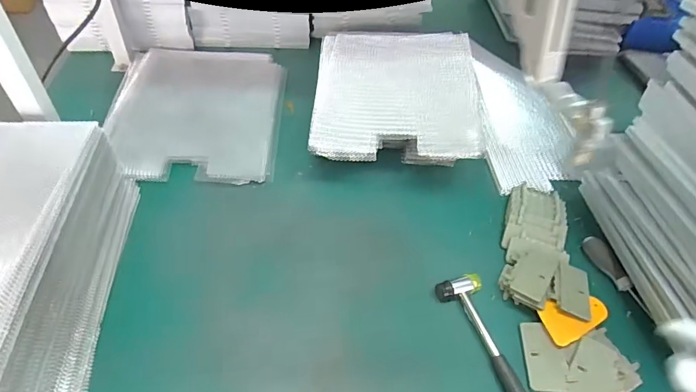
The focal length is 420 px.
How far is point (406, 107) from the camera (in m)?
0.685
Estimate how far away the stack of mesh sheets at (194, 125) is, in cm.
78.7
